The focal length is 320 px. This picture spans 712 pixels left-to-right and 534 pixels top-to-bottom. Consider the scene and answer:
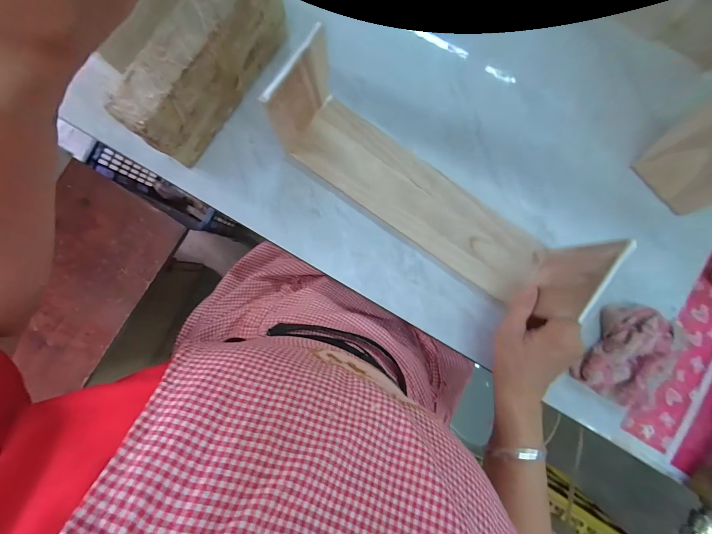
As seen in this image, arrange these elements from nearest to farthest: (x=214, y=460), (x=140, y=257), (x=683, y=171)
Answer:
(x=214, y=460)
(x=683, y=171)
(x=140, y=257)

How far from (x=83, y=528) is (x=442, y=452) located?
0.567 feet

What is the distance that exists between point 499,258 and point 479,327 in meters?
0.085

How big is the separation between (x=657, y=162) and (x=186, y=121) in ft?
1.746

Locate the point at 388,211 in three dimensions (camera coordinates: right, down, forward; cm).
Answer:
(3.9, -6.7, 38.5)

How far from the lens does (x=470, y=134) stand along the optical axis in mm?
394

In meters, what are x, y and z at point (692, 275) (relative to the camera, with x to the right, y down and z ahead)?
(0.413, 0.010, 0.391)

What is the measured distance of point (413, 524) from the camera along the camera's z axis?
0.528 ft

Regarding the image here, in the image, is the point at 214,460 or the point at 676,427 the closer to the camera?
the point at 214,460

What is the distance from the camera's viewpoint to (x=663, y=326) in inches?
14.78

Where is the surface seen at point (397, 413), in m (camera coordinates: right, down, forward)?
(0.026, 0.092, 0.199)

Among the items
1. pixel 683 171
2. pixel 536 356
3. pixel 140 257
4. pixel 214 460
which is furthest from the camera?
pixel 140 257

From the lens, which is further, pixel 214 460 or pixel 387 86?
pixel 387 86

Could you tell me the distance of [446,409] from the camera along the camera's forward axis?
0.456 metres

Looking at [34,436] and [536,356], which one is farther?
[536,356]

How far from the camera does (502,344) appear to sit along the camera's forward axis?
33.7 centimetres

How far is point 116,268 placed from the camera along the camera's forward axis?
0.612m

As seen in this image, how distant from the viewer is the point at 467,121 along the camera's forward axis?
0.395 meters

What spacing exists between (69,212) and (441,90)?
712mm

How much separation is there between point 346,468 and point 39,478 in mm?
135

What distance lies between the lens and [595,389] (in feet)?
1.261

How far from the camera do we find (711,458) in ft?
1.220

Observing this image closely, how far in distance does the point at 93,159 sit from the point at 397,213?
33.27 inches
